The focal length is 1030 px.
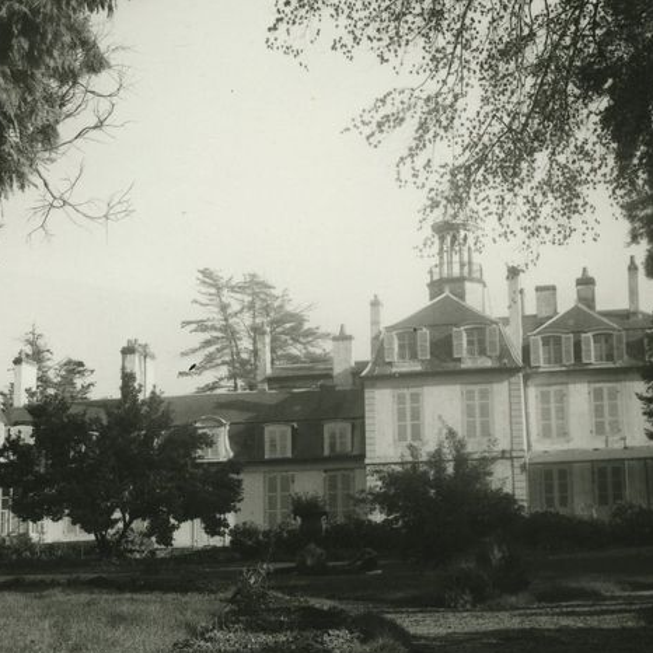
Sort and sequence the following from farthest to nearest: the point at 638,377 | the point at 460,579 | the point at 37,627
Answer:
the point at 638,377
the point at 460,579
the point at 37,627

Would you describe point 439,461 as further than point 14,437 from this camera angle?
No

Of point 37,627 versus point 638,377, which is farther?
point 638,377

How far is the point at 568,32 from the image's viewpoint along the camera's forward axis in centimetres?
1091

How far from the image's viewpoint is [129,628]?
10.7 m

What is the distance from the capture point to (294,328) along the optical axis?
5537 centimetres

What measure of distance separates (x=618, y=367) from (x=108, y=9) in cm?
2975

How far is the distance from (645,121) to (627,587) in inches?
415

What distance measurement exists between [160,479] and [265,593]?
14.6m

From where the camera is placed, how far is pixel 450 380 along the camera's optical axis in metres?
36.3

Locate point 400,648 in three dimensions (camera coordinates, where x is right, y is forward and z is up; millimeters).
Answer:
(698, 9688, -3048)

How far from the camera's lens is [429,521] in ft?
62.7

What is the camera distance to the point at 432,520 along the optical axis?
62.7 ft

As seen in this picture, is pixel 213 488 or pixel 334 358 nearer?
pixel 213 488

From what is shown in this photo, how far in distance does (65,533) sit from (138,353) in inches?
311

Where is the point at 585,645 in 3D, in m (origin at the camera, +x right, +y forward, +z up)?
(2.96, 11.67, -3.65)

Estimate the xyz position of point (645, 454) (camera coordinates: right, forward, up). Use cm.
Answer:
(1090, 3478, -438)

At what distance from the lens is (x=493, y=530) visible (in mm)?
19546

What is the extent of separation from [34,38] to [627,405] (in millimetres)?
30697

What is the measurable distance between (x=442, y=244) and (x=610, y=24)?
3.16 m

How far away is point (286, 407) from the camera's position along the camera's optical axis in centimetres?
3975

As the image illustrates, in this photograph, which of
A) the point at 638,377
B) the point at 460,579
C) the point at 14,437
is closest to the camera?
the point at 460,579

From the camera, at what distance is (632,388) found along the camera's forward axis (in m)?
36.1
